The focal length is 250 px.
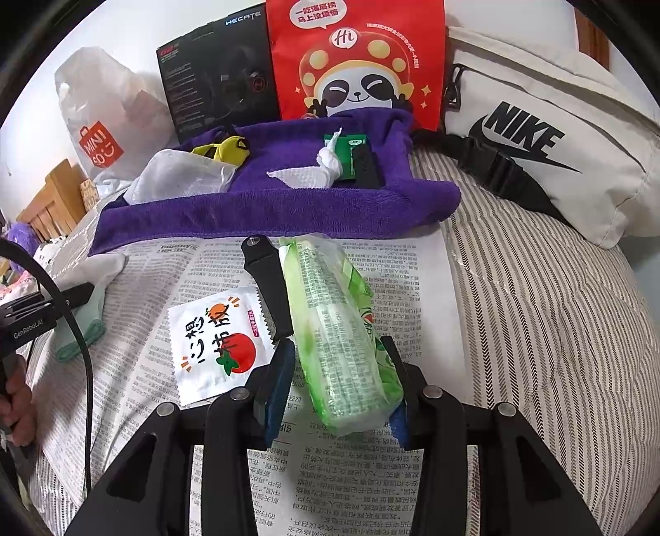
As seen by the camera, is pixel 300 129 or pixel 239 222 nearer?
pixel 239 222

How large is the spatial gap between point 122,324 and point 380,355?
0.620ft

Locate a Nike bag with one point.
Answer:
(536, 135)

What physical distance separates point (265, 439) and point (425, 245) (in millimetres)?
153

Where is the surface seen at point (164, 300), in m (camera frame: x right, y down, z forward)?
(-0.126, 0.015, 0.155)

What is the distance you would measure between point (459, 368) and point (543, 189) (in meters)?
0.228

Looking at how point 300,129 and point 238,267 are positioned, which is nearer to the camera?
point 238,267

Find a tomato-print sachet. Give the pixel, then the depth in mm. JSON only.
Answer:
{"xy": [219, 341], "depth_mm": 127}

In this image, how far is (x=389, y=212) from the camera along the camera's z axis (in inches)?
6.16

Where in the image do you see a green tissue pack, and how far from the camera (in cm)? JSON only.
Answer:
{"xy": [338, 322], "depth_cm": 8.5}

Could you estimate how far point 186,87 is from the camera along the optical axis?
0.269m

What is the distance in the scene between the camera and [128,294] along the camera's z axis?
0.162m

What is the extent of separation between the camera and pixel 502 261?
0.518 feet

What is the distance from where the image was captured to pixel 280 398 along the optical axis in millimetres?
82

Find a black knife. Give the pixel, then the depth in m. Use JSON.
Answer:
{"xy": [267, 280], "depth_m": 0.157}

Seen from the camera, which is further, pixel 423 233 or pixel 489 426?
pixel 423 233

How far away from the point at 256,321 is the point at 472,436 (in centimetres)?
11.8

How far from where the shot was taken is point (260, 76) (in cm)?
26.7

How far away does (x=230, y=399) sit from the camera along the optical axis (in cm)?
7.2

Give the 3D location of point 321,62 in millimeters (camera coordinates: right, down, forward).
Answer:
(-19, -285, 241)

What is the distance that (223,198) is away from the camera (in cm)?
17.1
